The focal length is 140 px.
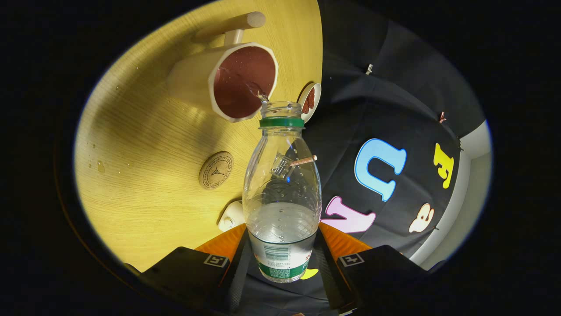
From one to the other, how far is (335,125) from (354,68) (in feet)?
1.563

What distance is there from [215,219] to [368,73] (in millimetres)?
1093

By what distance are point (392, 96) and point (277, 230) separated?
1.009 metres

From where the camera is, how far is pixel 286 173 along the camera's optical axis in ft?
0.300

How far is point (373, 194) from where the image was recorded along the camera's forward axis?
23.62 inches

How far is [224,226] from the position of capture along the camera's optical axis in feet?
1.106

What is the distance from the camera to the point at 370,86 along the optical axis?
0.640m

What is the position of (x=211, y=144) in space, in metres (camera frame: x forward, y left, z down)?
(0.227, 0.130, -0.039)

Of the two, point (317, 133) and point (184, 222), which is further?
point (317, 133)

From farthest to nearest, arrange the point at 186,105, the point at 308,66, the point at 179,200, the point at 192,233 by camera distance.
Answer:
the point at 308,66
the point at 192,233
the point at 179,200
the point at 186,105

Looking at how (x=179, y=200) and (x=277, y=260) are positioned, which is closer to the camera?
(x=277, y=260)

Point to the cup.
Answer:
(232, 83)

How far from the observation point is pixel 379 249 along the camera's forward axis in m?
0.064

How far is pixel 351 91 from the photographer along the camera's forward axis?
69.6cm

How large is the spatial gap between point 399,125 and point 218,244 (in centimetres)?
95.9

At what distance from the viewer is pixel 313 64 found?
40.3 cm

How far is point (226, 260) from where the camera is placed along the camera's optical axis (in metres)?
0.064

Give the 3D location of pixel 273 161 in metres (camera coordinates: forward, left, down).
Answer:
(0.092, 0.007, -0.002)
